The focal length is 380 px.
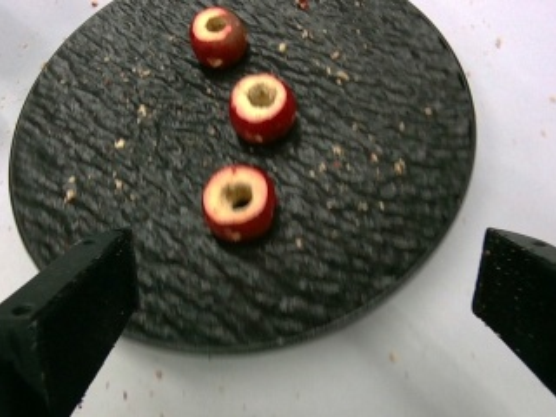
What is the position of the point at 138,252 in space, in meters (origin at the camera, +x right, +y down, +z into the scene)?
(-0.059, 0.019, 0.157)

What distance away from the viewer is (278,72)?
0.637 ft

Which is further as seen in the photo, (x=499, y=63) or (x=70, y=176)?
(x=499, y=63)

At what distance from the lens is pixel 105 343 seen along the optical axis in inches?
2.97

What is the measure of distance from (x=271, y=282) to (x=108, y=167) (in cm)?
9.8

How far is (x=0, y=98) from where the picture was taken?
0.713ft

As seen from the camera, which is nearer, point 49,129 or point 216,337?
point 216,337

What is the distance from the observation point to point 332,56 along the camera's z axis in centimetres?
19.1

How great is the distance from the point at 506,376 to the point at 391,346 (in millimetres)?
42

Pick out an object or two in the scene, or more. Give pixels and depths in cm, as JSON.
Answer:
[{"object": "plate", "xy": [388, 174], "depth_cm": 16.1}]

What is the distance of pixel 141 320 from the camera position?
0.140 metres

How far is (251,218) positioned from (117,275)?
6.9cm

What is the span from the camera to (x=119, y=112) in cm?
19.1

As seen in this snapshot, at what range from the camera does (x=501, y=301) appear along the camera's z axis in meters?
0.087

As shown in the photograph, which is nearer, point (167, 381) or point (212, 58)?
point (167, 381)

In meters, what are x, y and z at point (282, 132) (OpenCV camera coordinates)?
(0.002, -0.034, 0.170)

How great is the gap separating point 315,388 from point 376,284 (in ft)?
0.156

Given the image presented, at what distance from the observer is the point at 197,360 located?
0.153 meters
